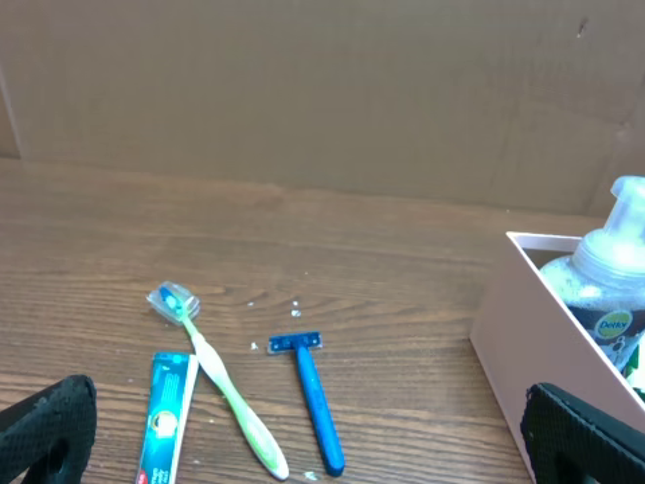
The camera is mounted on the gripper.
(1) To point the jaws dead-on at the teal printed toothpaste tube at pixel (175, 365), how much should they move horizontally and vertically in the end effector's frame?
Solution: Aligning the claw with the teal printed toothpaste tube at pixel (175, 365) in the end effector's frame takes 0.096 meters to the left and 0.137 meters down.
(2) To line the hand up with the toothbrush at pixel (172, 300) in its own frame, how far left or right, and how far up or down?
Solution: In the gripper's own frame, pointing the fingers straight at the toothbrush at pixel (172, 300) calls for a shift of 0.113 meters to the left and 0.122 meters down.
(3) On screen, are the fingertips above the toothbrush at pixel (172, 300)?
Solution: No.
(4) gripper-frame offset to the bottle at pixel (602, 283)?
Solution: The TCP reaches the bottle at pixel (602, 283) after a tool-frame translation of 0.177 meters to the right, 0.066 meters down and 0.157 meters forward.
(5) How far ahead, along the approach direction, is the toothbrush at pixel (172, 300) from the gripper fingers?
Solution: Roughly 0.222 meters.
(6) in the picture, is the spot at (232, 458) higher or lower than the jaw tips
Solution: In the picture, the spot at (232, 458) appears lower than the jaw tips.
